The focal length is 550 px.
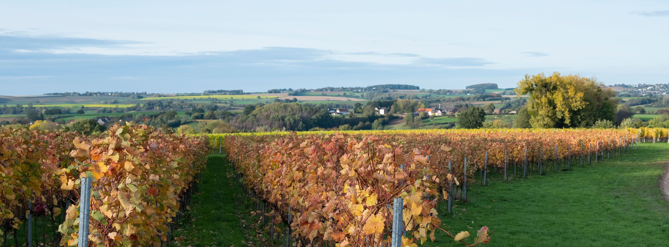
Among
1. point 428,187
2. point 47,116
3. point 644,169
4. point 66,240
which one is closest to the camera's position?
point 66,240

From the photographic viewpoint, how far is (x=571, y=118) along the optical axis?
189 feet

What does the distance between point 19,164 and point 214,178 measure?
1890cm

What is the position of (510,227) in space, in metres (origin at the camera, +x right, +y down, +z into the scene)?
(4.33, 2.55, 13.29)

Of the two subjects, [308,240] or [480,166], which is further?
[480,166]

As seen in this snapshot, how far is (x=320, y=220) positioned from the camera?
6.35 meters

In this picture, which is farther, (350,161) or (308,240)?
(308,240)

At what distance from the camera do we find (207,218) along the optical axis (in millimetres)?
14297

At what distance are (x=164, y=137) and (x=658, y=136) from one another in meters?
59.5

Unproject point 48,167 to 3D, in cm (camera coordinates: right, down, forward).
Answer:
(-417, 64, 825)

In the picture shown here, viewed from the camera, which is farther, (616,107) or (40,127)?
(616,107)

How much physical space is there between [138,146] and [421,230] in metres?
3.53

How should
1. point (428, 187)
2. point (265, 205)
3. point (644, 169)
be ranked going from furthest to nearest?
point (644, 169), point (265, 205), point (428, 187)

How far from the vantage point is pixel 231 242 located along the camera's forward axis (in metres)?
11.2

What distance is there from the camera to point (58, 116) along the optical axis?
2623 inches

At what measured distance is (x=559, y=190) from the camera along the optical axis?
21003mm

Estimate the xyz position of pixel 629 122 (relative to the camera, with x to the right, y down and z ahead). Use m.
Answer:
(34.63, -0.12, 62.38)

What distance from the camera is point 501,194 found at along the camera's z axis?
19.9 m

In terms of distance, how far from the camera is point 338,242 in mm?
5586

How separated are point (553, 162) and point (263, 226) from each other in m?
22.8

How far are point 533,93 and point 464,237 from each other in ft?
190

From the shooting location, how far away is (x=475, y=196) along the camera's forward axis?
63.9 ft

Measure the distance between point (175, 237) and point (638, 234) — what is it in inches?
401
